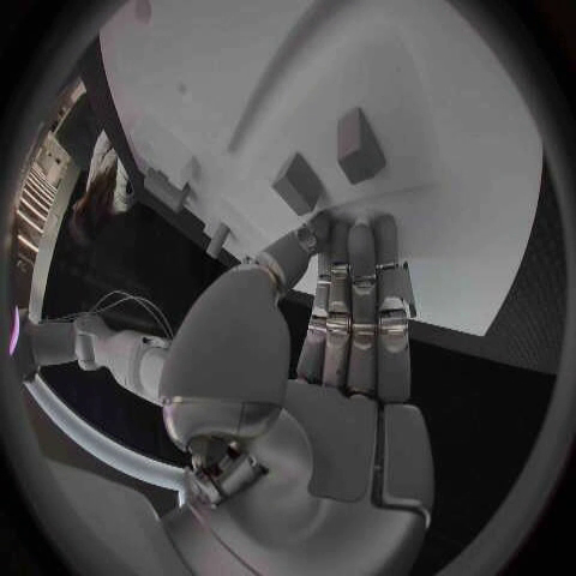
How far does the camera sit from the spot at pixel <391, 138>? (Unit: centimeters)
around 4.2 centimeters
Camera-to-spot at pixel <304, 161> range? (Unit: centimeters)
around 7.0 centimeters
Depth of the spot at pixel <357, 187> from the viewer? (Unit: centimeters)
around 6.9 centimeters
